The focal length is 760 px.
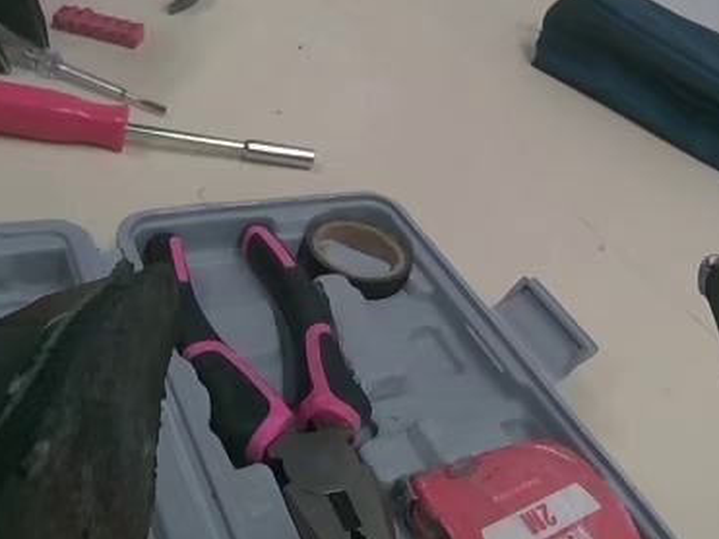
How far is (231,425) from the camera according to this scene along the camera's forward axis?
0.743ft

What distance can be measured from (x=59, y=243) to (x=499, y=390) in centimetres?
15.7

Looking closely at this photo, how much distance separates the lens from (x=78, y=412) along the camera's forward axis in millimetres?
69

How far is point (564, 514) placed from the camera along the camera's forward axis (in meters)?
0.222

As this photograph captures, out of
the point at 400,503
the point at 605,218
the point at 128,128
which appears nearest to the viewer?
the point at 400,503

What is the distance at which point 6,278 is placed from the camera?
255 mm

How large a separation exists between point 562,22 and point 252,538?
18.54 inches

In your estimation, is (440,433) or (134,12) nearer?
(440,433)

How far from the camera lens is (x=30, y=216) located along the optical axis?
0.987ft

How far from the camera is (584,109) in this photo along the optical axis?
530mm

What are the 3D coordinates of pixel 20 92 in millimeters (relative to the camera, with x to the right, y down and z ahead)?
(-145, -76, 330)

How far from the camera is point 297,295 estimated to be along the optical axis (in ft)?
0.898

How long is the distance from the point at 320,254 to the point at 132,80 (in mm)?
171

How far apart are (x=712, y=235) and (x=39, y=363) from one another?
0.434 metres

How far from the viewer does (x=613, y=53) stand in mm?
538

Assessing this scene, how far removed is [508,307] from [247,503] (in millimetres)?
125

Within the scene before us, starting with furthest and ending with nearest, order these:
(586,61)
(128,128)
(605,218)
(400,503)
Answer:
1. (586,61)
2. (605,218)
3. (128,128)
4. (400,503)

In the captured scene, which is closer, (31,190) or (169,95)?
(31,190)

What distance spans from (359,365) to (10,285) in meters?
0.116

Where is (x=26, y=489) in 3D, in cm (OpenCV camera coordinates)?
(-2.5, 1.6, 6.0)

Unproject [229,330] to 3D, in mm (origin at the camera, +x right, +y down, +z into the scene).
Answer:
(-43, 20, 262)

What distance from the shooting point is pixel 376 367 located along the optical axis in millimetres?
263
